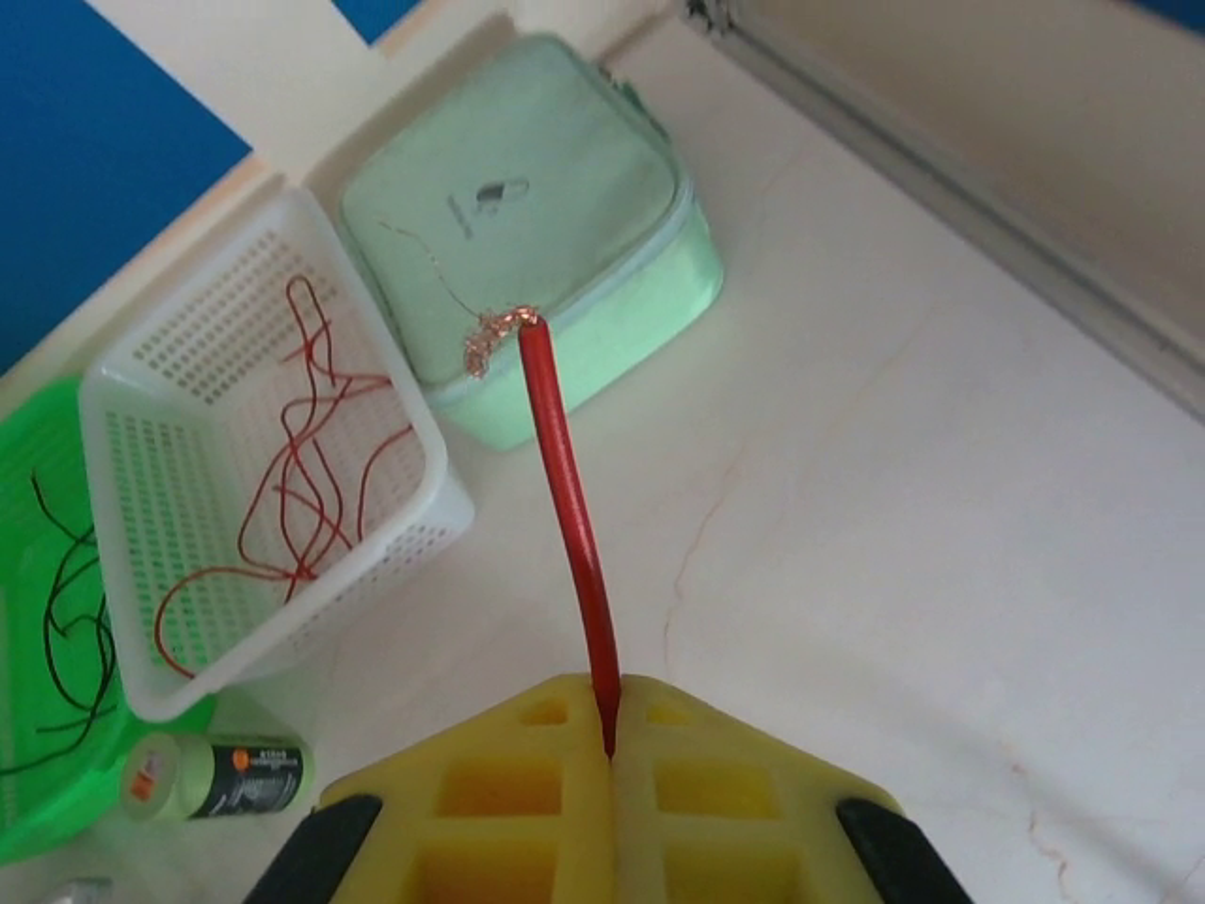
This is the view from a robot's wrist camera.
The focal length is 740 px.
Prompt: Provide the 3D position vector of the small bottle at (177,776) in the camera's frame, axes x right, y down, z forward, in centimetres.
Response: (-24.1, 18.6, 42.0)

